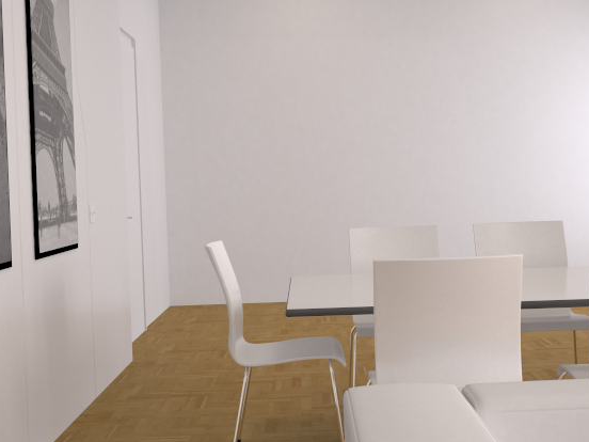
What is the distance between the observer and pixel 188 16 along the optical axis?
30.8ft

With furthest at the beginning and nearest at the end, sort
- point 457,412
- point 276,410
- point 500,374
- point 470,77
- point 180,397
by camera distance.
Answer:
point 470,77, point 180,397, point 276,410, point 500,374, point 457,412

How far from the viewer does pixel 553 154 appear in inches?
370

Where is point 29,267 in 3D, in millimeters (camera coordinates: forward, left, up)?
(4185, 1176, -205)

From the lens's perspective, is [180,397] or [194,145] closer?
[180,397]

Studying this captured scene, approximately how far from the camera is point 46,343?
4.42 meters

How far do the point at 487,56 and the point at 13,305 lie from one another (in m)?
6.54

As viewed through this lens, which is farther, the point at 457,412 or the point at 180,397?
the point at 180,397

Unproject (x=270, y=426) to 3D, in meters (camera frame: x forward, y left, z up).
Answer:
(4.65, 0.12, -1.00)

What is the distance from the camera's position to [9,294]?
3893 millimetres

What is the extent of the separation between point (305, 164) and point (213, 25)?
1671 mm

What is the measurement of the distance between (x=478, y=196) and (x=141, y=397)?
5.00 m

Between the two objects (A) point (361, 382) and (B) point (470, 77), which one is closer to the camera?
(A) point (361, 382)

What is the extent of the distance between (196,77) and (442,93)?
8.04 feet

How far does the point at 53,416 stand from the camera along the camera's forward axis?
4515mm

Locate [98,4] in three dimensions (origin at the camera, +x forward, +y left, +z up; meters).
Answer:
(5.80, 1.21, 1.34)

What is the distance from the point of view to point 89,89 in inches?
215

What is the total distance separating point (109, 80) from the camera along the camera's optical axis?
6051 millimetres

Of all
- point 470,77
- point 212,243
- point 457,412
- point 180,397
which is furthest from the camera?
point 470,77

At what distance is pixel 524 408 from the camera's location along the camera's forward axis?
1389 millimetres

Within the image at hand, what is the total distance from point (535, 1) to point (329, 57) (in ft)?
6.91

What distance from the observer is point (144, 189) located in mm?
8220

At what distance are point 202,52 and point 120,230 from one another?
3.60 meters
